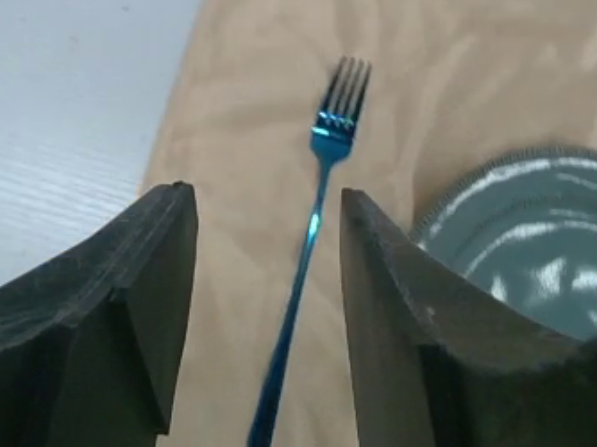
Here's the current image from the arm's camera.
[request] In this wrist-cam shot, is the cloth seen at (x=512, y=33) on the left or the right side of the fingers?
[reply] right
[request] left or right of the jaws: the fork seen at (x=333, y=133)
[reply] right
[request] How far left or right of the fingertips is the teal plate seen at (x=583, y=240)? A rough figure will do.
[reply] right: 0.17 m
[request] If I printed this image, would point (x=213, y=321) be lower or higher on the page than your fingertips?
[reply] lower
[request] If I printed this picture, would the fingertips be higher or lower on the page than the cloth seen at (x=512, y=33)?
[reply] lower
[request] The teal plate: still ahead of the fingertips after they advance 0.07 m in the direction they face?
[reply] yep
